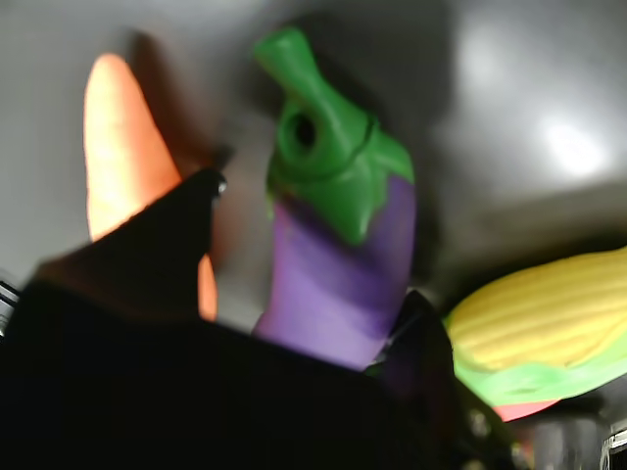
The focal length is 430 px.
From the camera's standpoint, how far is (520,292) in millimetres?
117

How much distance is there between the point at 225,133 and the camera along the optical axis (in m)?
0.12

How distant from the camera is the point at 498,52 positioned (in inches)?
3.35

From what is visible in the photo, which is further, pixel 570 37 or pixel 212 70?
pixel 212 70

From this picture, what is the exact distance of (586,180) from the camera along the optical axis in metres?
0.10

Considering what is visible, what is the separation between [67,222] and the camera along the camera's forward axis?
0.552 ft

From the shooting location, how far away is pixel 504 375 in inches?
4.49

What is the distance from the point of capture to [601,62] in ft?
0.25

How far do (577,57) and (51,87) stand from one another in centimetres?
15.9

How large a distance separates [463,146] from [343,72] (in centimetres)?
3.8

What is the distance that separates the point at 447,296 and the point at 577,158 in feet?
0.25

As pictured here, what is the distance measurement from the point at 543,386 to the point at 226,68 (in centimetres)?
13.6

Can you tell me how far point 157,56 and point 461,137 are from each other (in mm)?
87

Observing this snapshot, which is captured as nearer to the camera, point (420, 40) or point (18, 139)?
point (420, 40)

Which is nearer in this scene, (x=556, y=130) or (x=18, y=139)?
(x=556, y=130)

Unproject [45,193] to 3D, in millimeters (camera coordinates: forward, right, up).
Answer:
(156, -113, 20)

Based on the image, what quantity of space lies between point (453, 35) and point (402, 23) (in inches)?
0.50

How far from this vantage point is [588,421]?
213mm

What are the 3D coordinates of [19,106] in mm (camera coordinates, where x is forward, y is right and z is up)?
(121, -108, 50)

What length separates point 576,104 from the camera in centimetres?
8.8

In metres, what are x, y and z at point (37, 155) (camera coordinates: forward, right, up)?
(0.139, -0.107, 0.033)
